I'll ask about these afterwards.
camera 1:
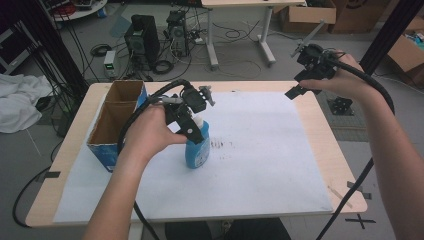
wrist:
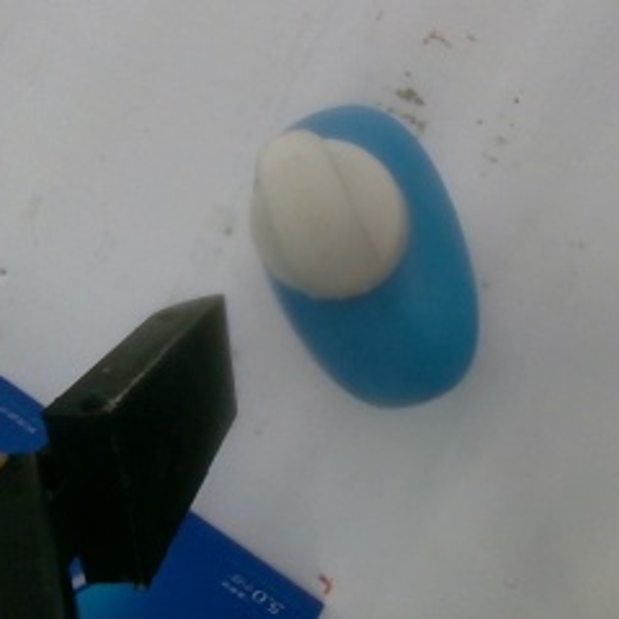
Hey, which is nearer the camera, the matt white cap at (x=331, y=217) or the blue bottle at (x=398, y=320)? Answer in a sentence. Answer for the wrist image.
The matt white cap is nearer the lens.
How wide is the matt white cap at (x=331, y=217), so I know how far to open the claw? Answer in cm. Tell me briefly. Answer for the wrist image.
Just about 3.2 cm.
